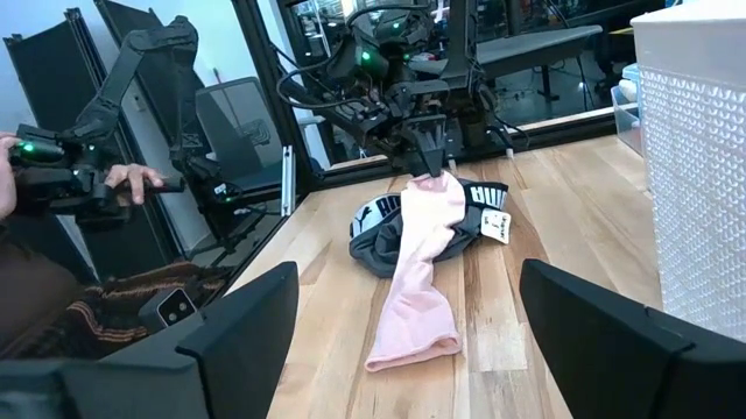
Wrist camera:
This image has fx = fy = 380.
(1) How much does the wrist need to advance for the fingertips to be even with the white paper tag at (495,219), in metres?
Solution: 0.330 metres.
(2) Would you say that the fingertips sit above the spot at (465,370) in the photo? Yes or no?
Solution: Yes.
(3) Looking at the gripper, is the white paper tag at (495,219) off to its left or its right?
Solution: Right.
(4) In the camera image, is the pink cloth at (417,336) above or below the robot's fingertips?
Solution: Below.
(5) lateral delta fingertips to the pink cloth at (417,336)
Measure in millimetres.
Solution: Right: 24 millimetres.
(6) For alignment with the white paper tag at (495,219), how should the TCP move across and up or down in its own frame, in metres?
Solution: Right: 0.131 metres, then down: 0.115 metres.
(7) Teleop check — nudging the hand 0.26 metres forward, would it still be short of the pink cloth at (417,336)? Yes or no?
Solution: No.
